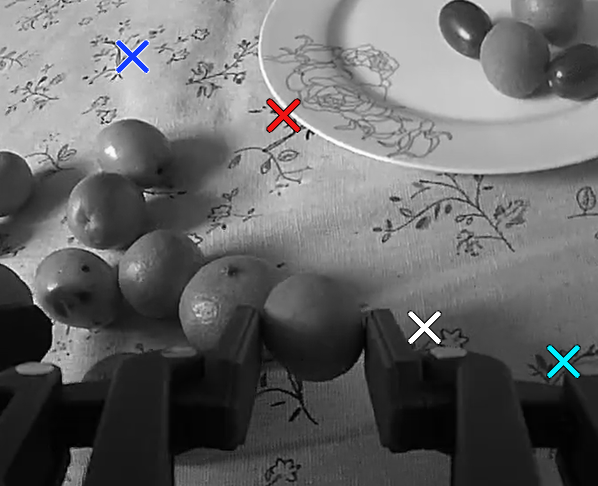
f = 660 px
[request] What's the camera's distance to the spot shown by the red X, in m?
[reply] 0.274 meters
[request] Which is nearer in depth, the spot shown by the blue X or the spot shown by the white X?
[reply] The spot shown by the white X
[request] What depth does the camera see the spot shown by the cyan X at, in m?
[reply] 0.176 meters
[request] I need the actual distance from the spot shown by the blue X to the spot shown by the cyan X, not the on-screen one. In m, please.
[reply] 0.262 meters
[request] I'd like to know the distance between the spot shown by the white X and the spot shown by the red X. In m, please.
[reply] 0.119 meters
